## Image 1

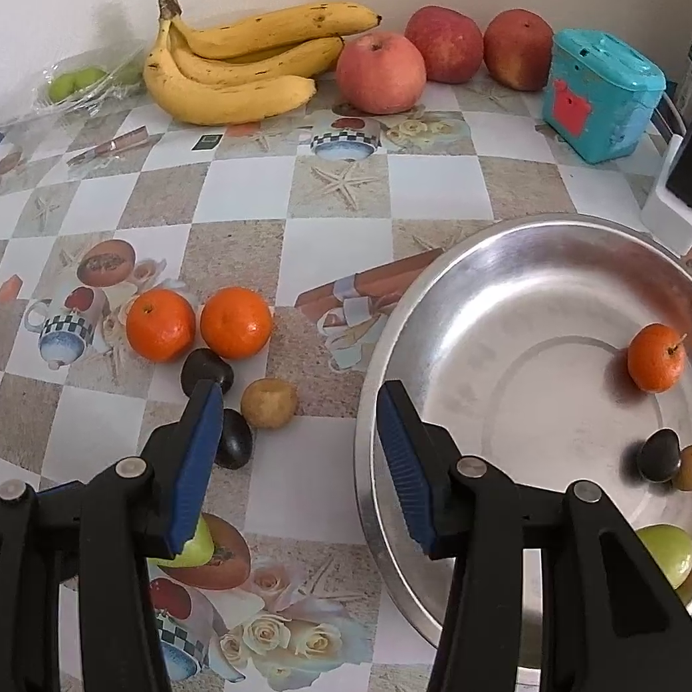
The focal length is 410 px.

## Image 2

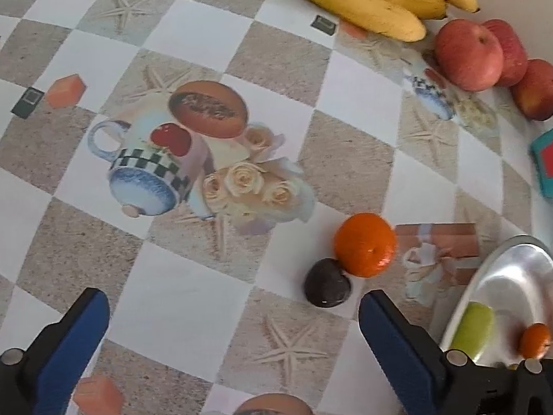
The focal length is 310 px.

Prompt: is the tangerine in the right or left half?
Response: right

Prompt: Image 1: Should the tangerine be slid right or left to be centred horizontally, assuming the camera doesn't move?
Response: right

